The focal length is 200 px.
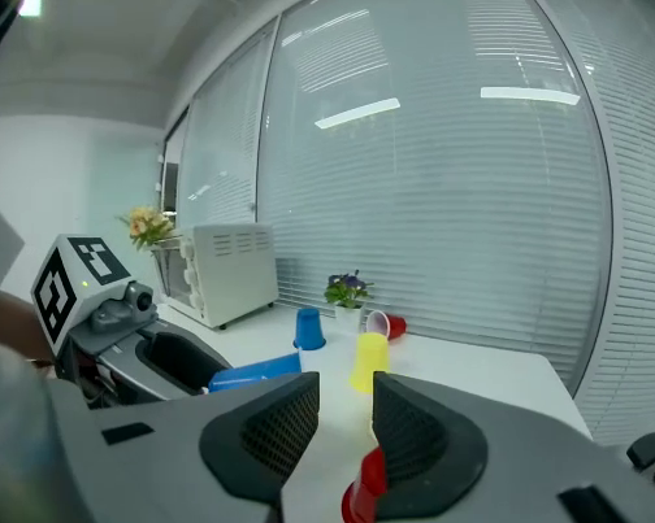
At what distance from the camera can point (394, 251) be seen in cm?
48.6

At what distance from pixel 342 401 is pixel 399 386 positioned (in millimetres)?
215

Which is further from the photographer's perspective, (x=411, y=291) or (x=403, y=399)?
(x=411, y=291)

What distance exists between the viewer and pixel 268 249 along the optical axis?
0.597m

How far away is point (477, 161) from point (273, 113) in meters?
0.760

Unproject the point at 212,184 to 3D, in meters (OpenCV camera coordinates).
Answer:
(-0.638, -0.427, 0.987)

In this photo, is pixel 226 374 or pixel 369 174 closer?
pixel 226 374

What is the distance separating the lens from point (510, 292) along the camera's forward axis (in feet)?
1.087

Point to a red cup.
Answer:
(361, 495)

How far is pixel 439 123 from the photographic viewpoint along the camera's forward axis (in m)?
0.390

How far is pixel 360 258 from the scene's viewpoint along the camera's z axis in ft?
1.776

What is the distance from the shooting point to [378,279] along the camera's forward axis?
1.688 feet

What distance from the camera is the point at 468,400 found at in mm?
59

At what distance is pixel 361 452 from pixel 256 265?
0.508 metres

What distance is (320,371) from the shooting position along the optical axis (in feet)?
1.037

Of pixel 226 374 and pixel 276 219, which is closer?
pixel 226 374

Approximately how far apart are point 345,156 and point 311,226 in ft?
0.782

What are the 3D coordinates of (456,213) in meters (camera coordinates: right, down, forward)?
(0.295, -0.115, 0.394)
